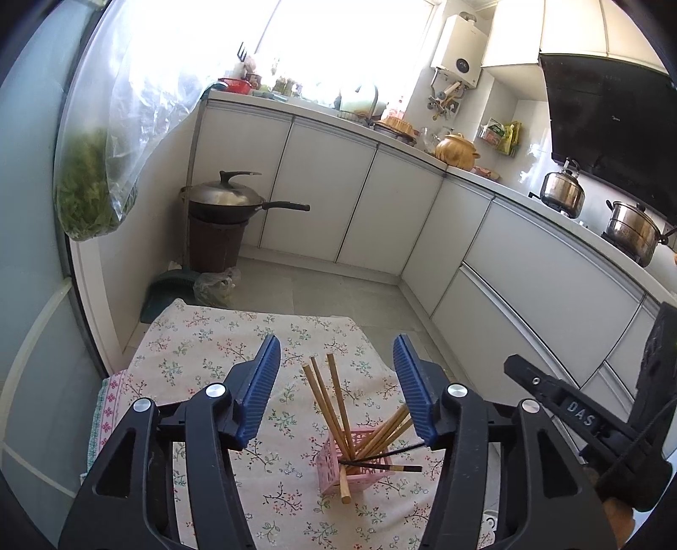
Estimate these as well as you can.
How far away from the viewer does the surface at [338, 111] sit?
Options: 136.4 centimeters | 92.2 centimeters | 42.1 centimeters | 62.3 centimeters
136.4 centimeters

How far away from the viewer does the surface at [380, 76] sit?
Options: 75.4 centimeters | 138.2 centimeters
138.2 centimeters

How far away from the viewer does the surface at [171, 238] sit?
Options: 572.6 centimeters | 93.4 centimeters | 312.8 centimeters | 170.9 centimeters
93.4 centimeters

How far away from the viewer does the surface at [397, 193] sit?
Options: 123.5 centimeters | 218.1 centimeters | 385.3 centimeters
123.5 centimeters

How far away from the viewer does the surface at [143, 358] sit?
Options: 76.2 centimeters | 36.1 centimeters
36.1 centimeters

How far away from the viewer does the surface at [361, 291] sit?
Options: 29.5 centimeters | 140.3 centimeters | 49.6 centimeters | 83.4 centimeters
140.3 centimeters

